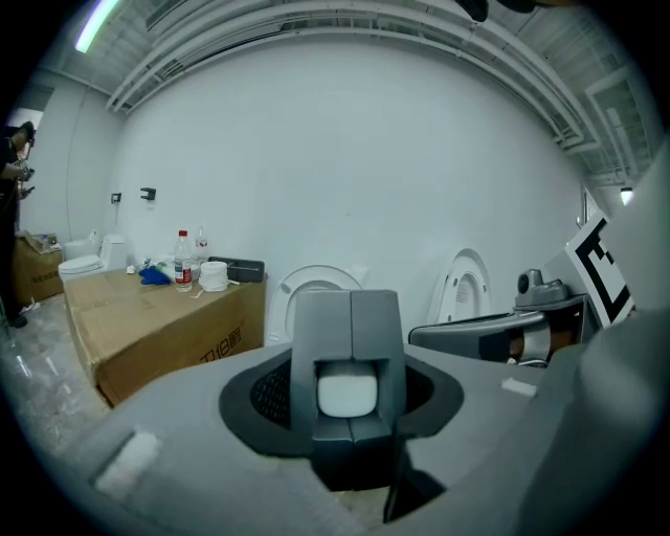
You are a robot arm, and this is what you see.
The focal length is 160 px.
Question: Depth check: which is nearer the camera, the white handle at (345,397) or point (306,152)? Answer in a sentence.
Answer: It's the white handle at (345,397).

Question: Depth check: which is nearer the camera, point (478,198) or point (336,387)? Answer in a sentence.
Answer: It's point (336,387).

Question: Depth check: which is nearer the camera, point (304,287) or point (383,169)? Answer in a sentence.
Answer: It's point (304,287).

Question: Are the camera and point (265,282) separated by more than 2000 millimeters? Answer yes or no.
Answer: No

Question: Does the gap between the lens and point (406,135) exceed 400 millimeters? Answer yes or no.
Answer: Yes

